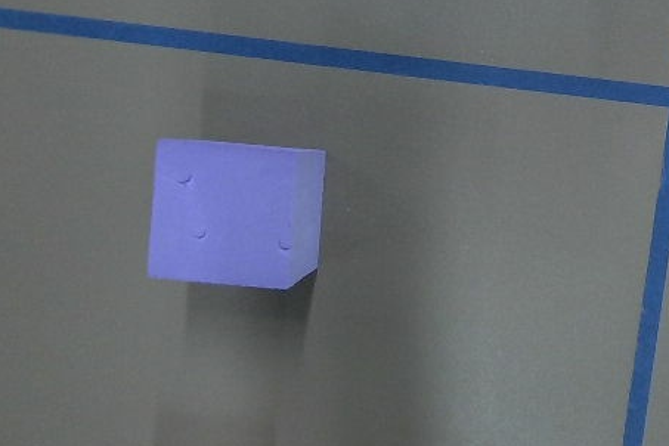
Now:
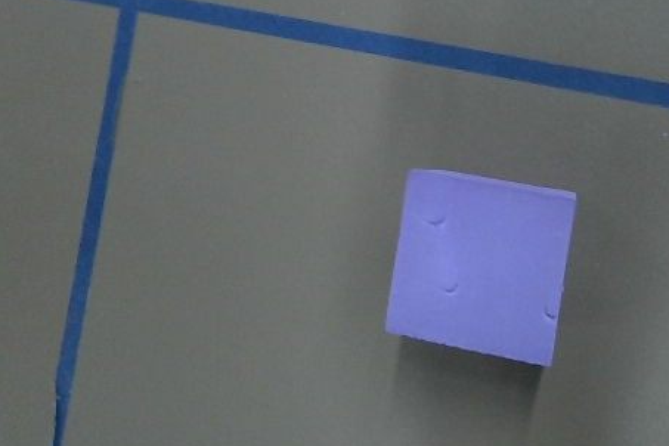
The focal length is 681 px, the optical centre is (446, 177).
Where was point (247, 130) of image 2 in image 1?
[34, 119]
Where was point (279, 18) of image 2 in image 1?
[55, 16]
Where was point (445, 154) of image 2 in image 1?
[213, 127]
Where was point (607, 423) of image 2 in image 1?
[366, 339]
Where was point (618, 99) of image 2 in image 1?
[353, 72]
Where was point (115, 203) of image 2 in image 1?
out of view
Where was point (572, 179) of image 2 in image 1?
[321, 141]
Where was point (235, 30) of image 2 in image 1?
[15, 29]
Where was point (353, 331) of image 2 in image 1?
[146, 288]
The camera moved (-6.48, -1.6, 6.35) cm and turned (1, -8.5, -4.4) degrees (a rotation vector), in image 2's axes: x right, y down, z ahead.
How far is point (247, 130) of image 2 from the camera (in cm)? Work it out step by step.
Match in image 1: (34, 119)
Lens distortion: small
With the camera's turn undone = (34, 119) rotated by (-1, 8.5, 4.4) degrees = (167, 109)
Disparity in x = 167 - 247 = -80 px
Pixels from centre = 167 - 446 = -279 px
Depth = (focal length × move right - pixels from centre × move ahead) / disparity = (681 × (-6.48) - (-279) × 6.35) / (-80) = (-4412.88 - (-1771.65)) / (-80) = -2641.23 / (-80) = 33.0 cm
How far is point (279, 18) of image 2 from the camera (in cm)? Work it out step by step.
Match in image 1: (55, 16)
Lens distortion: small
With the camera's turn undone = (55, 16) rotated by (-1, 8.5, 4.4) degrees = (193, 15)
Disparity in x = 193 - 279 = -86 px
Pixels from centre = 193 - 446 = -253 px
Depth = (focal length × move right - pixels from centre × move ahead) / disparity = (681 × (-6.48) - (-253) × 6.35) / (-86) = (-4412.88 - (-1606.55)) / (-86) = -2806.33 / (-86) = 32.6 cm
